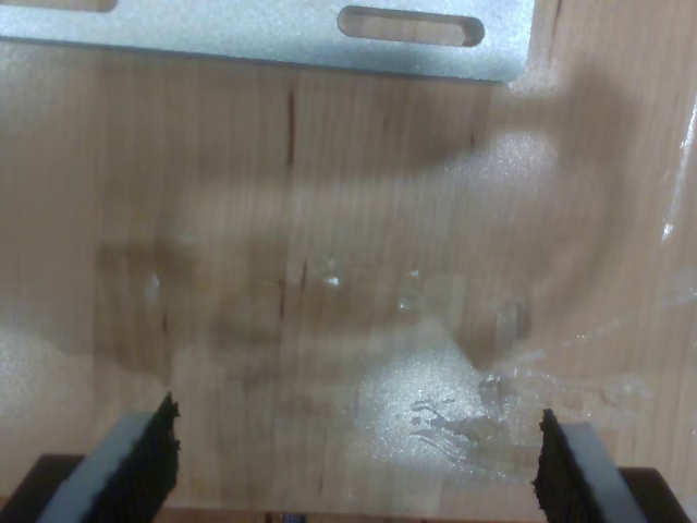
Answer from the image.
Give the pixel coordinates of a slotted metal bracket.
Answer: (272, 38)
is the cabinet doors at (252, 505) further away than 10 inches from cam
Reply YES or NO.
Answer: cabinet doors not found
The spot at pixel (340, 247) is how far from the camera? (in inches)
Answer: 6.4 inches
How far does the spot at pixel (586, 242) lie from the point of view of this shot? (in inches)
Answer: 6.6 inches
